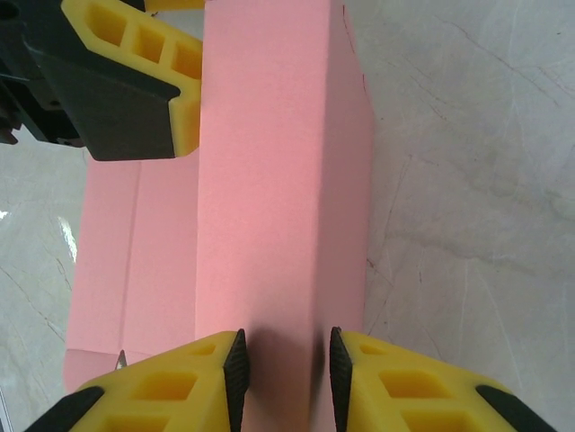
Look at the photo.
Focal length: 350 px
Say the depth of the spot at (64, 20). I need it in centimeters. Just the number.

8.9

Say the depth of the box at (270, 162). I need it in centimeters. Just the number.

9.5

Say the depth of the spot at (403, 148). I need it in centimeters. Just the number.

17.8

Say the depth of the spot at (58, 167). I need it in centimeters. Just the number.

26.6

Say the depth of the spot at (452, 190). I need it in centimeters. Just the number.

16.8

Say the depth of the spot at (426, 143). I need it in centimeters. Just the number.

17.5

